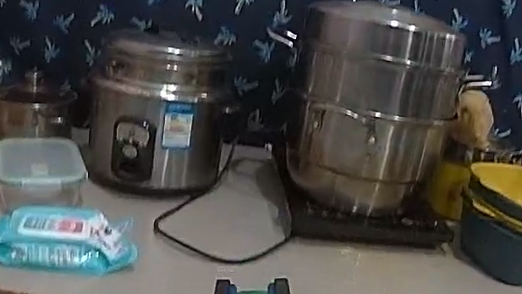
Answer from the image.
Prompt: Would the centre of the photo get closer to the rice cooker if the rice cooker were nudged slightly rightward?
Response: yes

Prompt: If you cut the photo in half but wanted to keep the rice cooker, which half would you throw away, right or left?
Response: right

